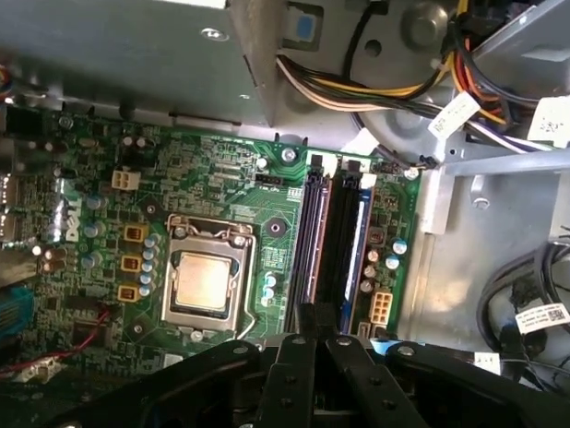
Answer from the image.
- What depth would a depth sensor at the camera report for the point at (x=230, y=77)?
- about 12cm
- How much distance separates the camera from the point at (x=46, y=106)?
- about 21cm
- What distance separates the point at (x=482, y=300) from the camera?
- about 23cm
- From where this photo was taken, how far away is the point at (x=511, y=130)?
- about 20cm
